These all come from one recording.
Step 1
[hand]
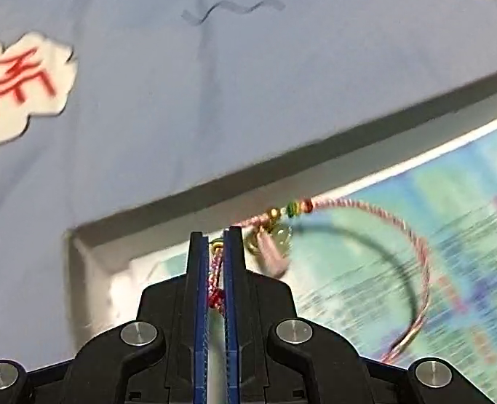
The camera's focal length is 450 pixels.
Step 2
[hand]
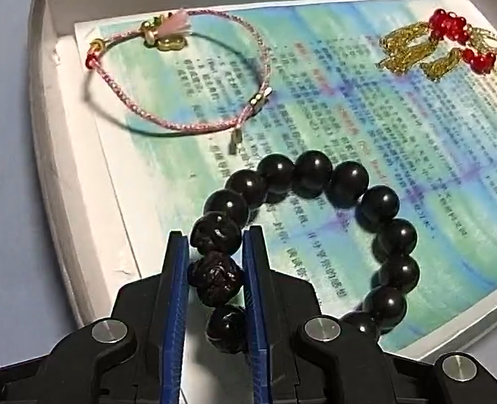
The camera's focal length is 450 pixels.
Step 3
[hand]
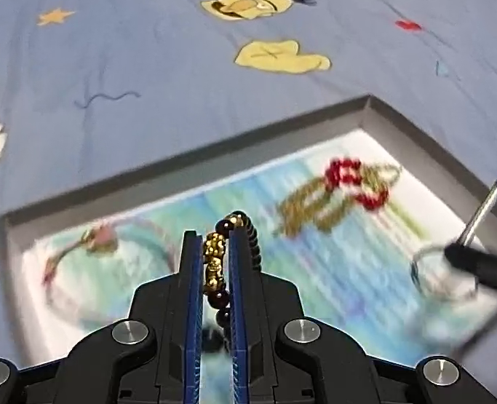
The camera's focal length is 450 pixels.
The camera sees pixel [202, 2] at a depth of 52 centimeters.
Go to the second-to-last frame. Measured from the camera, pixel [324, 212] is 17 centimeters away.
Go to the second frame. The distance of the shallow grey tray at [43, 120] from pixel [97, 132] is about 3 centimeters.
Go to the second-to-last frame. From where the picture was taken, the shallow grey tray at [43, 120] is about 13 centimeters away.
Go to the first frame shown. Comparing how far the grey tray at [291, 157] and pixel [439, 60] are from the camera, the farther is pixel [439, 60].
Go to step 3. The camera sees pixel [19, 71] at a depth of 38 centimeters.
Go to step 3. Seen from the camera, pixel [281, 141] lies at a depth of 33 centimeters.
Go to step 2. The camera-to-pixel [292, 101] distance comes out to 19 centimeters.
